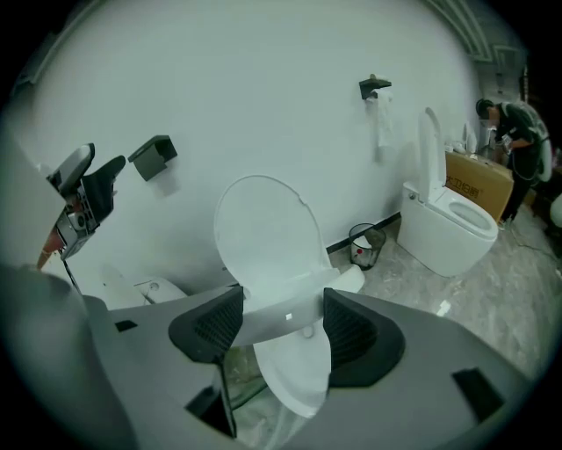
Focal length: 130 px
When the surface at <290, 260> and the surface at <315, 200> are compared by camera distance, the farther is the surface at <315, 200>.
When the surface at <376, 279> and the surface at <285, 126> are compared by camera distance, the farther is the surface at <376, 279>.
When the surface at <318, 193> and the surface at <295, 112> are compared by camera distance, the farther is the surface at <318, 193>.
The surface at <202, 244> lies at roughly 70.5 centimetres from the camera.
